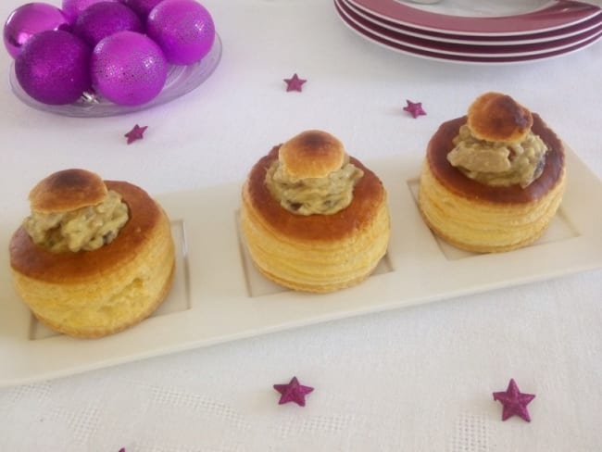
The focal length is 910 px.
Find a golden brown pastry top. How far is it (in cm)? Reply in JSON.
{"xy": [94, 258], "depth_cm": 44.0}
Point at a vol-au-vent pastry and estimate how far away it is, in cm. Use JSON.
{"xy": [91, 255], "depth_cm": 44.1}
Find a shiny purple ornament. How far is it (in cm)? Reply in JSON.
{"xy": [128, 69], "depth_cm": 57.4}
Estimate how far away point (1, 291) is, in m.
0.473
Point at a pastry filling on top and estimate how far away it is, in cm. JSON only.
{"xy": [79, 226], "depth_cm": 43.9}
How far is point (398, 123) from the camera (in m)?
0.609
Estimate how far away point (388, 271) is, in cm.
47.8
